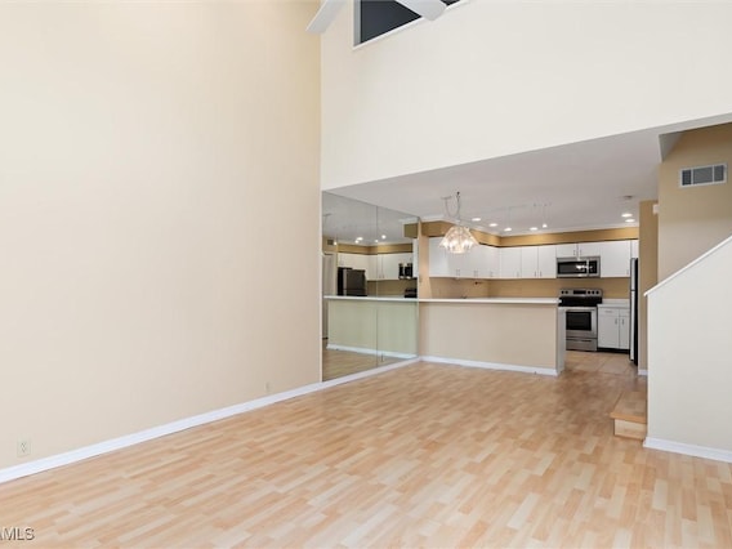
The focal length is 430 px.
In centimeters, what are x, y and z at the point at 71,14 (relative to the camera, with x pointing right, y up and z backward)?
(-224, 197, -320)

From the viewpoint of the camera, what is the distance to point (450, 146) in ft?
14.5

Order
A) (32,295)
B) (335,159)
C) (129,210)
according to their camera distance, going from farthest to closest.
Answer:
(335,159) > (129,210) > (32,295)

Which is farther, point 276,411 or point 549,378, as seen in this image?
point 549,378

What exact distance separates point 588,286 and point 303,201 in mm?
6850

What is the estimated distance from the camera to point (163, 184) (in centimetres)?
379

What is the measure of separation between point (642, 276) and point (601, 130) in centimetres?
340

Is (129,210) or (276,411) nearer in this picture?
(129,210)

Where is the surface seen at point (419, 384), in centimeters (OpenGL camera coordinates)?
(71, -147, -572)

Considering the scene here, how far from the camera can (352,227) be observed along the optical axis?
613 centimetres

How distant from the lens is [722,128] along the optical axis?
14.4 feet

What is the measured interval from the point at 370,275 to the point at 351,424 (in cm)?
275

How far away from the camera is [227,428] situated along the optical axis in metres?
3.94

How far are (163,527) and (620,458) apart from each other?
320cm

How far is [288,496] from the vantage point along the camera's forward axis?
267 cm

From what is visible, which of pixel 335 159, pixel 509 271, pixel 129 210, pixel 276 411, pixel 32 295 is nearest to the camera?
pixel 32 295

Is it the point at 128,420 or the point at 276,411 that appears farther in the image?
the point at 276,411

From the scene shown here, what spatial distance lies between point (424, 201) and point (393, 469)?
423cm

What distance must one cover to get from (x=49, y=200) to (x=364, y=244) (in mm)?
3950

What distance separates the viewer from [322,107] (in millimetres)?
5497

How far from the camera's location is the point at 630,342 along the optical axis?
742 centimetres

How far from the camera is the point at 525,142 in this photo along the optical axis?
3.96 m

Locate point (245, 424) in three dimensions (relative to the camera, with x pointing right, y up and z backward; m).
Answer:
(-1.15, -1.43, -4.05)
